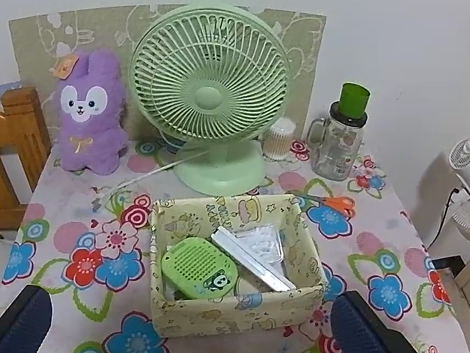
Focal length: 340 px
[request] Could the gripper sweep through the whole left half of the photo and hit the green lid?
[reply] No
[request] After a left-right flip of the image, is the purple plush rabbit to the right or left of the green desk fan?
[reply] Right
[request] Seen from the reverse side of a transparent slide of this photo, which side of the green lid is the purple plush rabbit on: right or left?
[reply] Right
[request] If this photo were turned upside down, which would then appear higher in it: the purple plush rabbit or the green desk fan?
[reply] The purple plush rabbit
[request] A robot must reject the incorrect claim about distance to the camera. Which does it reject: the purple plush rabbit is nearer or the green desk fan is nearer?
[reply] The purple plush rabbit is nearer
